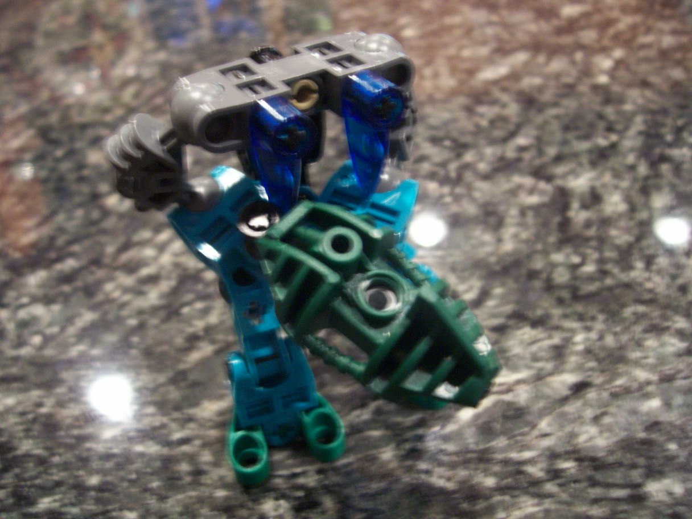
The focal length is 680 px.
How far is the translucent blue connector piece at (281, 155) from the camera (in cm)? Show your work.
Edges: (294, 107), (268, 200)
Physical span ~ 1.7 cm
Span in pixels = sqrt((294 - 268)**2 + (200 - 107)**2) = 97 px
Depth = focal length * physical span / span in pixels = 680 * 1.7 / 97 = 11.9 cm
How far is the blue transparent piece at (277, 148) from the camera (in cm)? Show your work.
Edges: (295, 107), (269, 201)
Physical span ~ 1.7 cm
Span in pixels = sqrt((295 - 269)**2 + (201 - 107)**2) = 98 px
Depth = focal length * physical span / span in pixels = 680 * 1.7 / 98 = 11.8 cm
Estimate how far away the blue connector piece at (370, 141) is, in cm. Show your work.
Edges: (399, 87), (364, 195)
Physical span ~ 2.0 cm
Span in pixels = sqrt((399 - 364)**2 + (195 - 87)**2) = 114 px
Depth = focal length * physical span / span in pixels = 680 * 2.0 / 114 = 11.9 cm
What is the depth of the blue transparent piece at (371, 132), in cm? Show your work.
Edges: (396, 85), (362, 191)
Physical span ~ 2.0 cm
Span in pixels = sqrt((396 - 362)**2 + (191 - 85)**2) = 111 px
Depth = focal length * physical span / span in pixels = 680 * 2.0 / 111 = 12.3 cm
